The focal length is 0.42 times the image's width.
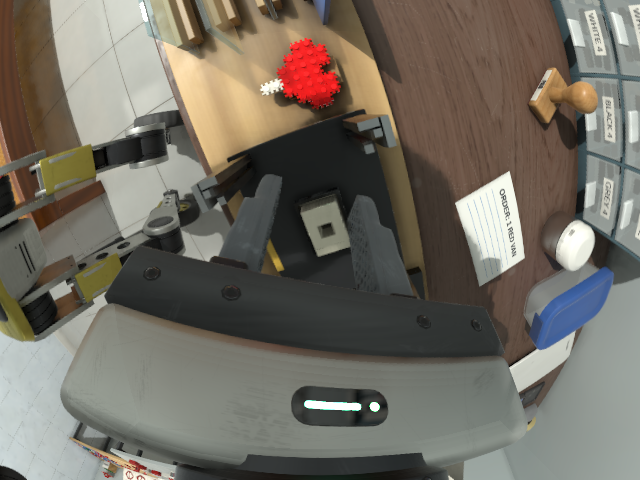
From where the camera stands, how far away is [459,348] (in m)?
0.061

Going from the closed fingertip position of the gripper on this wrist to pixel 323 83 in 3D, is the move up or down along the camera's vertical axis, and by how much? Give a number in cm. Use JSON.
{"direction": "up", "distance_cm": 9.5}

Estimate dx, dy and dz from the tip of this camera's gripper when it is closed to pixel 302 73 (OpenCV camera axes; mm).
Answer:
(-11, -102, 22)

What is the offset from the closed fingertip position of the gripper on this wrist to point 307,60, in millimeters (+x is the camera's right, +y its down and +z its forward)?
(-7, -111, 17)

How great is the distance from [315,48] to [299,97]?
4.1cm

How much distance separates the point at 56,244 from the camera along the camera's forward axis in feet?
3.613

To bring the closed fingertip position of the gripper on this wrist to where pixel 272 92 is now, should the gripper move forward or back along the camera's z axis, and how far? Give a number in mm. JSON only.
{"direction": "forward", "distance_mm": 28}

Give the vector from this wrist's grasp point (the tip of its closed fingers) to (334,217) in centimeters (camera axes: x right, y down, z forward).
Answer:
(1.3, 0.6, 5.0)

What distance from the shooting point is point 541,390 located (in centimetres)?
49.1

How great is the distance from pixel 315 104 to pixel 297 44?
0.051 m

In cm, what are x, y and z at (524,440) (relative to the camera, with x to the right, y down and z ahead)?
(83.7, 82.1, 63.5)

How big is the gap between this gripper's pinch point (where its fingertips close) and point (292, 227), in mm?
79

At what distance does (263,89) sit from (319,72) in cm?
4.4

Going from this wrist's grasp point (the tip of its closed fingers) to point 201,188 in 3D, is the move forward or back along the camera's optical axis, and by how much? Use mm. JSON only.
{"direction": "back", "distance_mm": 21}

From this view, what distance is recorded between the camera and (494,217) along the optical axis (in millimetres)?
251

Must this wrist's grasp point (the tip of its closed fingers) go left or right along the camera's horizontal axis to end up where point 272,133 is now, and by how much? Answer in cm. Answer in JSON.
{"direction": "left", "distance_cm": 3.8}

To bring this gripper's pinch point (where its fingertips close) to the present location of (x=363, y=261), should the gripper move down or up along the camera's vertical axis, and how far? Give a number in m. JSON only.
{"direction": "down", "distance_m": 0.032}

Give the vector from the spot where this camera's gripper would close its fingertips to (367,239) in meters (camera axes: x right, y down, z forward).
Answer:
(0.023, 0.023, -0.035)

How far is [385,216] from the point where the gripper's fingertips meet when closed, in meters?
0.093

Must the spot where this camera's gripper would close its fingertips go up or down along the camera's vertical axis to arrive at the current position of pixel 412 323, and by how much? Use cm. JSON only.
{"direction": "down", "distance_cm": 4.5}
